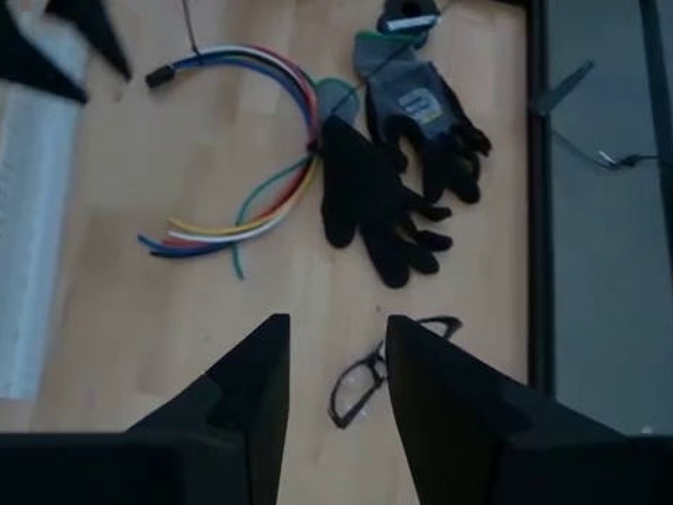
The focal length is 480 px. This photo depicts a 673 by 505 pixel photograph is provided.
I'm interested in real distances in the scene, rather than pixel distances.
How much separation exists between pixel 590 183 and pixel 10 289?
1657 millimetres

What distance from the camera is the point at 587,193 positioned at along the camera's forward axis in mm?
1602

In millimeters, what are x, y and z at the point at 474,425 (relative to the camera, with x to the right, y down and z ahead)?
(18, 23, 64)

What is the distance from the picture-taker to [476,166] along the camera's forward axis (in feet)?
1.788

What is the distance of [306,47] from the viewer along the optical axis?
57.4 centimetres

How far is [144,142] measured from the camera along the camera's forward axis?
502 mm

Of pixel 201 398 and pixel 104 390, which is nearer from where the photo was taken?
pixel 201 398

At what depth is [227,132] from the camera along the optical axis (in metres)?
0.524

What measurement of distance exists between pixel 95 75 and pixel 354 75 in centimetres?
29.9

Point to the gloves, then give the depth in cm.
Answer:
[400, 164], 53.8 cm

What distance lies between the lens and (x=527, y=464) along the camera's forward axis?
55 mm

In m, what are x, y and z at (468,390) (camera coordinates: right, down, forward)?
(0.019, 0.020, 0.071)

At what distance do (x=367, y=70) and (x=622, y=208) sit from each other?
4.492ft

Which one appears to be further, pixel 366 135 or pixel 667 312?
pixel 667 312

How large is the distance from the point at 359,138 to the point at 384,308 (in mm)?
178

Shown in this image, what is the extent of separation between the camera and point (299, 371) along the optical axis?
466 mm

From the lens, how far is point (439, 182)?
531 millimetres

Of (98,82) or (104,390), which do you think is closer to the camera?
(104,390)
